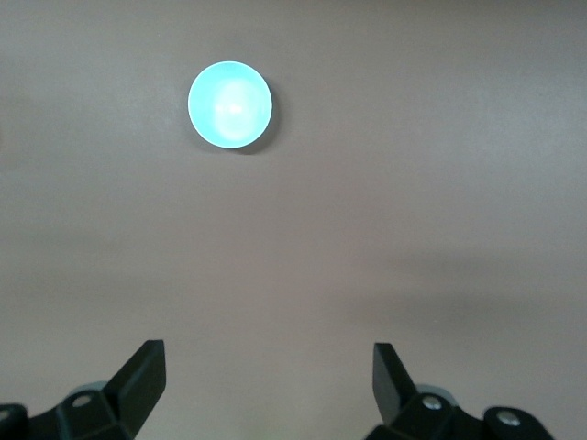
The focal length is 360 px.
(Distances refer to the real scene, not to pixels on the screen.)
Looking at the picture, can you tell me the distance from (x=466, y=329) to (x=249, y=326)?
14.25 inches

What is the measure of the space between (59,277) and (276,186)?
398mm

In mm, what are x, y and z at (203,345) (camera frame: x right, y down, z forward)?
(-158, 211, 604)

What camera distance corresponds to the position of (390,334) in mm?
593

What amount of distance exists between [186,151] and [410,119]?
349 mm

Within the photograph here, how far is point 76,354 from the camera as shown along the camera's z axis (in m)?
0.613

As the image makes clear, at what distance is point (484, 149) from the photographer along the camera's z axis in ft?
1.782

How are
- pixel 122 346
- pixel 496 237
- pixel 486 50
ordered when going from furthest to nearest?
pixel 122 346 > pixel 496 237 > pixel 486 50

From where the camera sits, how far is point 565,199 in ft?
1.809

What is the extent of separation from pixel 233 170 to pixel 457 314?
435 mm

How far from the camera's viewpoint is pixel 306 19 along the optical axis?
0.522 metres

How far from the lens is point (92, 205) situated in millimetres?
572

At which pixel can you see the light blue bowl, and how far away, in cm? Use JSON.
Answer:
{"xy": [229, 104], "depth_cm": 53.5}

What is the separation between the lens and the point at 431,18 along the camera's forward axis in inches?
20.36

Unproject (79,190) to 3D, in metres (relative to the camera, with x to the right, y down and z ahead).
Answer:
(-0.349, -0.050, 0.568)

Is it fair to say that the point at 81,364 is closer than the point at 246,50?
No

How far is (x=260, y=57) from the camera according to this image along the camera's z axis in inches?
20.94
